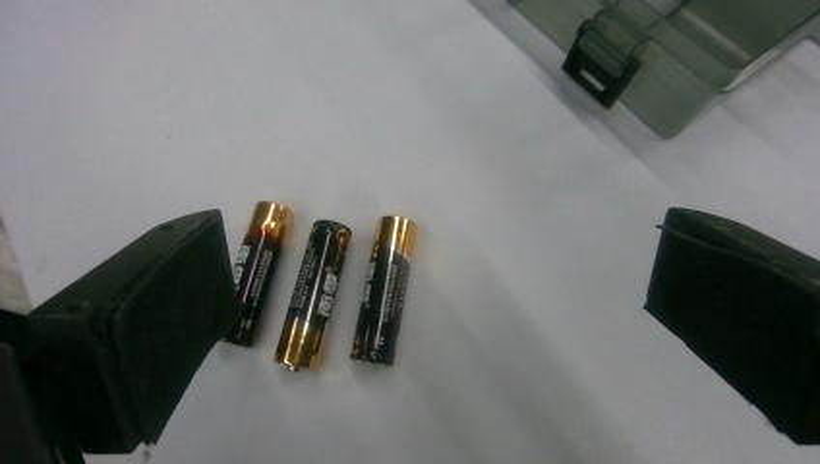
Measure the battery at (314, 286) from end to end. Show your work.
Real size ≈ 5.0 cm
Edges: (294, 371), (331, 221)
Apparent size = √((331 - 294)² + (371 - 221)²) = 154 px
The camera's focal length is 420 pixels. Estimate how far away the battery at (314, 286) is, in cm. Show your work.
Depth = focal length × real size / apparent size = 420 × 5.0 / 154 = 13.6 cm
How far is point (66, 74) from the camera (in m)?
0.19
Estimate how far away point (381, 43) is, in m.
0.19
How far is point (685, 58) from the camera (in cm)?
13.7
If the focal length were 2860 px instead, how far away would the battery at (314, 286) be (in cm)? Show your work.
Depth = focal length × real size / apparent size = 2860 × 5.0 / 154 = 92.9 cm
